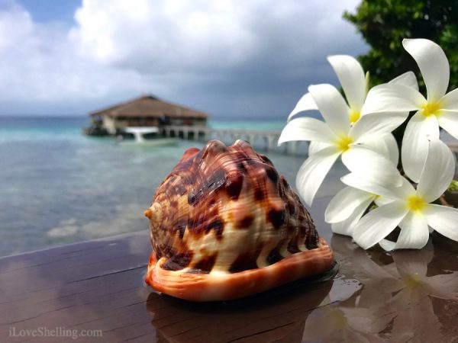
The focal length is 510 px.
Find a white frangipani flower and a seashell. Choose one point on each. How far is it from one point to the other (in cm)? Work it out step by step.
White frangipani flower: at (424, 106), depth ≈ 30.0 cm
Seashell: at (229, 227), depth ≈ 29.1 cm
Difference across the image ≈ 13.6 cm
Depth difference = 30.0 − 29.1 = 0.9 cm
Total distance = √(difference across the image² + depth difference²) = √(13.6² + 0.9²) = 13.6 cm
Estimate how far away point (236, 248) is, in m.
0.29
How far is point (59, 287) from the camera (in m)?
0.30
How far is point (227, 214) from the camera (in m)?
0.29
